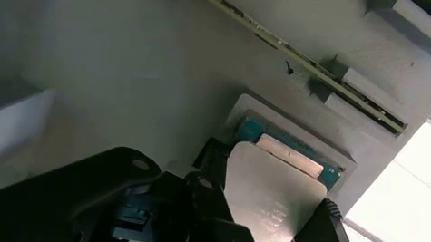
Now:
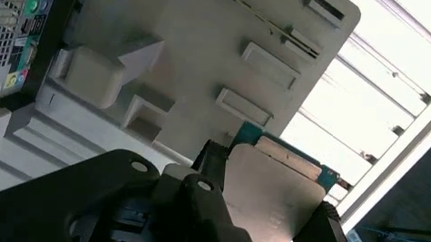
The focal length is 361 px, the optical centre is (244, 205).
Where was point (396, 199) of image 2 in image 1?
hidden
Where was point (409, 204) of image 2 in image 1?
hidden
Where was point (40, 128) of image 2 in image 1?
out of view
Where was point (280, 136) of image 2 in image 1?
out of view
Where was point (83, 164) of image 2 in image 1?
on the gripper
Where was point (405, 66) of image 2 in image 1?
out of view
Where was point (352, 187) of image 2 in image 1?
out of view
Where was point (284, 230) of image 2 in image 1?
moved
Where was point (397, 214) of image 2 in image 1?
out of view
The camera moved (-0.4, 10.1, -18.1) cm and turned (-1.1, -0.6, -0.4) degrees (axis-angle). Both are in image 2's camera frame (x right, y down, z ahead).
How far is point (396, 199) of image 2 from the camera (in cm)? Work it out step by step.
In image 1: hidden, so can't triangulate
Estimated depth ~ 131.5 cm
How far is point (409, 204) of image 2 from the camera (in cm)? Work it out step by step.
In image 1: hidden, so can't triangulate
Estimated depth ~ 132.3 cm
